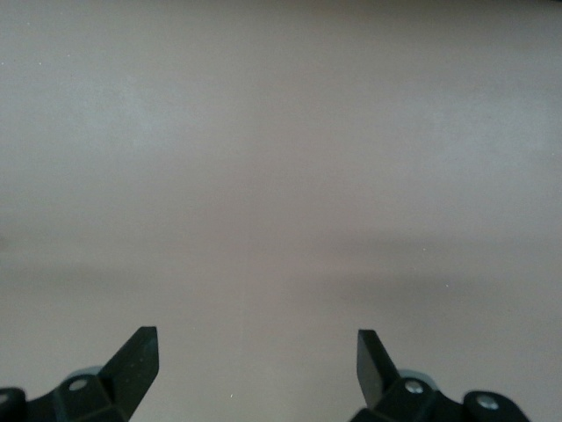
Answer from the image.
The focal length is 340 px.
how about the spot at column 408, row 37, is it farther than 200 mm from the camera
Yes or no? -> Yes
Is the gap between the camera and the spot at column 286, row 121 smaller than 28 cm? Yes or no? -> No
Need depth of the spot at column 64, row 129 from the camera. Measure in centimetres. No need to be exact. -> ~53 cm
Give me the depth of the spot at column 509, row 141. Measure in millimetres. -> ~554 mm
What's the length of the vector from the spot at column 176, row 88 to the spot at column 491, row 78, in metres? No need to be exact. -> ~0.50 m
